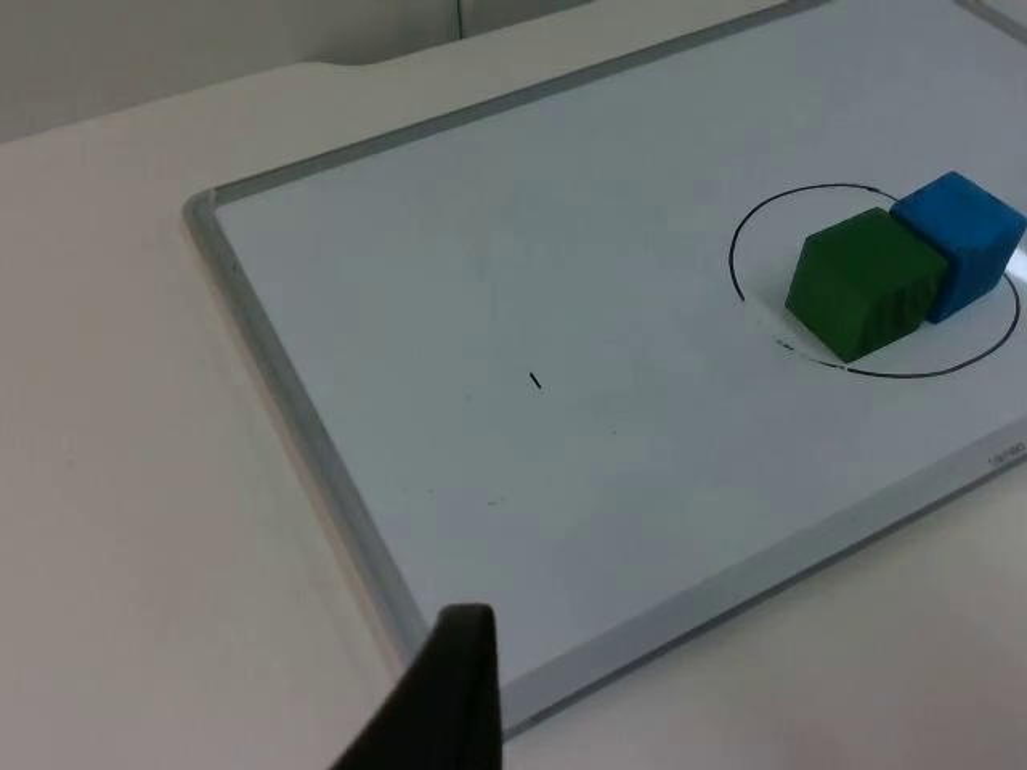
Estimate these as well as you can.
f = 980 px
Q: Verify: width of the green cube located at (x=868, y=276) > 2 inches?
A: Yes
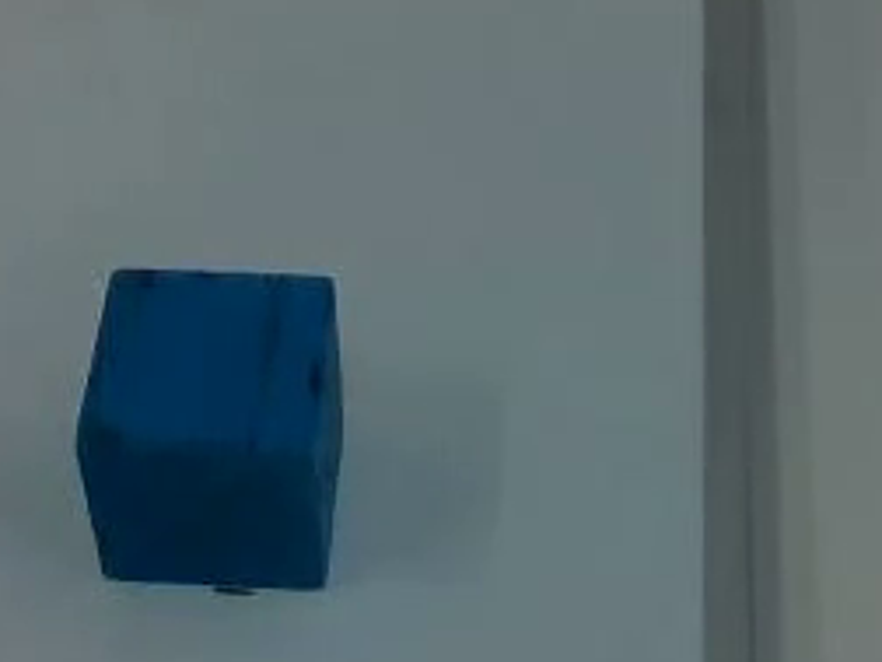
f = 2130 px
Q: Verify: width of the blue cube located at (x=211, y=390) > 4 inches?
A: No
